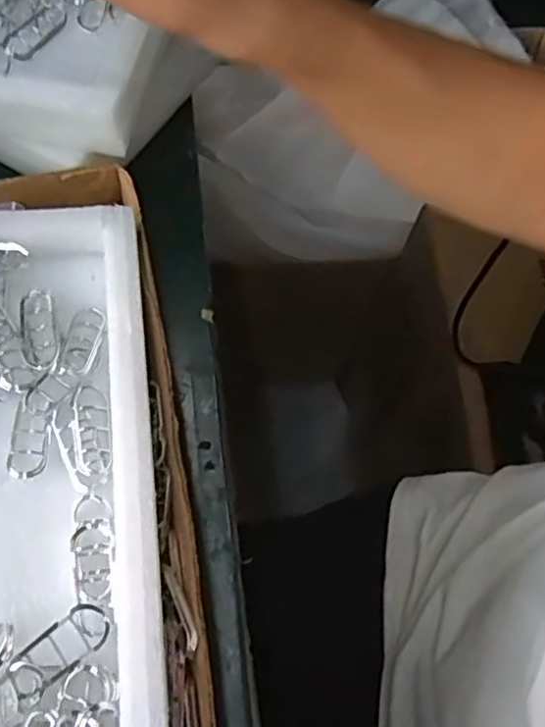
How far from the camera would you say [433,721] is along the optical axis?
17.05 inches

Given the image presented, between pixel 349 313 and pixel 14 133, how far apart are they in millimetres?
567

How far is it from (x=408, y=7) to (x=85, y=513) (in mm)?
1027

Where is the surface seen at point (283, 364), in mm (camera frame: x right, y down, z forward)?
(9, -1, 1045)

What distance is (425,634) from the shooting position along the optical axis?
18.73 inches

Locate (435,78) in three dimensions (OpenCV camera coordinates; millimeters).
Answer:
(85, -156, 378)

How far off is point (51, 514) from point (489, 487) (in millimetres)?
335

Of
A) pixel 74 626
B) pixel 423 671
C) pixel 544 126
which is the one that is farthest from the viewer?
pixel 423 671

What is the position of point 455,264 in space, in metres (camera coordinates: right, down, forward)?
(0.181, -0.103, 0.720)

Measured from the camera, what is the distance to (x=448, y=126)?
0.388m

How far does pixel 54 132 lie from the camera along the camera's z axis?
1.392 ft

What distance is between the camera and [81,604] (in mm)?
310

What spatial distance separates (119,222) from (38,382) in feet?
0.360

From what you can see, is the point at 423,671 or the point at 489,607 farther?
the point at 423,671

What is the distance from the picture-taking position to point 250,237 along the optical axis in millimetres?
892

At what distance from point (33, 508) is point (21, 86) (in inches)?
10.30

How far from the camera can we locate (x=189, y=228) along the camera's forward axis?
0.501 m

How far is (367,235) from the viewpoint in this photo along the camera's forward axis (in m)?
0.869

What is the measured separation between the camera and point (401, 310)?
905 millimetres

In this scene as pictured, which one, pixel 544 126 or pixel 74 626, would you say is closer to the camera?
pixel 74 626

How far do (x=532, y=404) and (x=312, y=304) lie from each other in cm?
34.2

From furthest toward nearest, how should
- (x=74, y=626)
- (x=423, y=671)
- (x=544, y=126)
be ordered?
(x=423, y=671)
(x=544, y=126)
(x=74, y=626)
